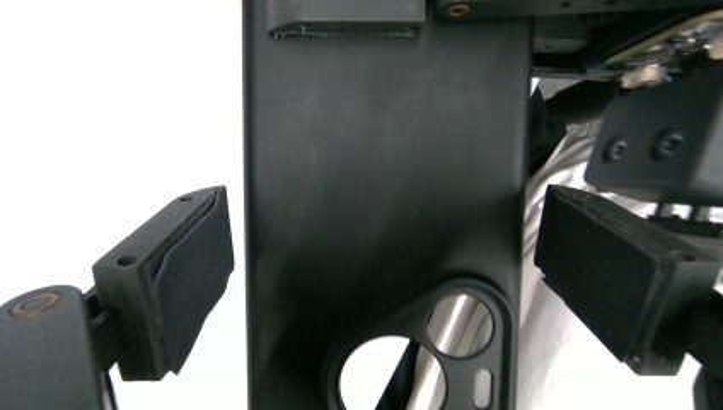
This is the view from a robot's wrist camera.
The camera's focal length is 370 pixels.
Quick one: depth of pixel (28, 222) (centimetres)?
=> Close to 15.9 centimetres.
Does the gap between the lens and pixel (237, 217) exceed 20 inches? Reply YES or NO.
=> NO.
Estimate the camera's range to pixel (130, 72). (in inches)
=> 6.4 inches.
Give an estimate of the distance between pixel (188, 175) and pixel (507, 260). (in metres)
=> Looks like 0.150 metres.
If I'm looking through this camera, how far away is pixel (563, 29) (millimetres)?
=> Estimated at 99 millimetres.
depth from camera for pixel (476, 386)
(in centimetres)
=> It's 9.7 centimetres away.
